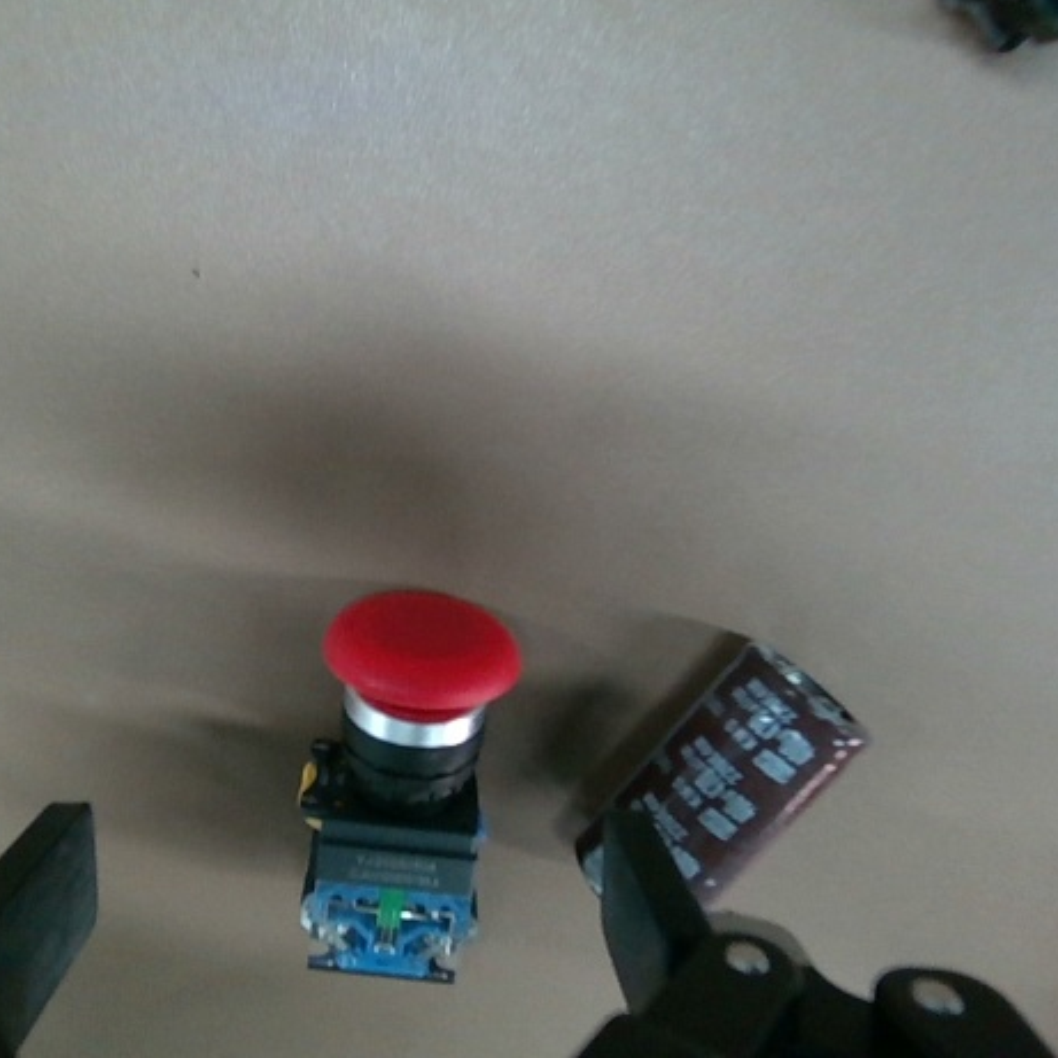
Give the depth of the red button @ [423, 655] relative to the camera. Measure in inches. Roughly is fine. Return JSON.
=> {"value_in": 7}
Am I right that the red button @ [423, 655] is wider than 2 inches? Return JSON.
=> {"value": false}
